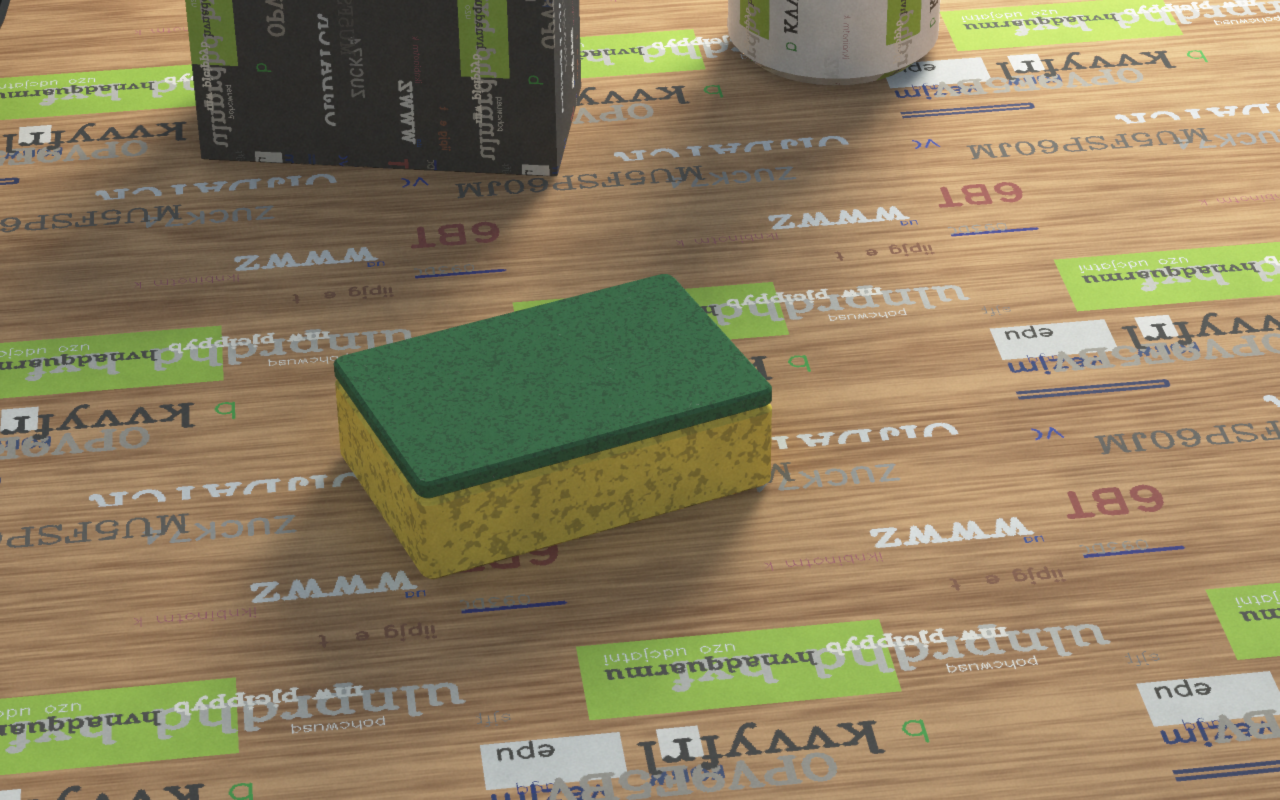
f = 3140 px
Order point (614, 208) and the sponge seen at (552, 423) by distance to the camera: which is closest?
the sponge seen at (552, 423)
Work out which of point (492, 206) and point (1157, 497) is closer to the camera.
point (1157, 497)
Depth reading at point (452, 21)?
1068 millimetres
How much more distant than point (458, 485) is point (769, 5)?
245 millimetres
